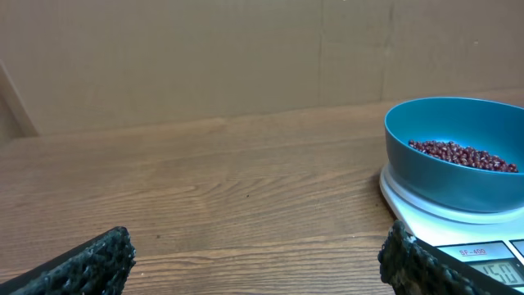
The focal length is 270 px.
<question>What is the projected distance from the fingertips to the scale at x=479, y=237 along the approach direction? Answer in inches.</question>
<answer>4.8 in</answer>
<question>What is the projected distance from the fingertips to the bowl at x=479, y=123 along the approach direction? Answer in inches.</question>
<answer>9.6 in</answer>
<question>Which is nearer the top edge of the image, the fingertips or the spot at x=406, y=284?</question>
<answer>the fingertips</answer>
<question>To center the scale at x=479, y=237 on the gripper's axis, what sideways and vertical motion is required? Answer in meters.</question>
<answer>0.211 m right, then 0.118 m down</answer>
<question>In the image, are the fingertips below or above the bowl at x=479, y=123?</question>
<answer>below</answer>
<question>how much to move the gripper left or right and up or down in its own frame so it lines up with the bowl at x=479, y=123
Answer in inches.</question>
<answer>10.8 in right, then 1.8 in down</answer>
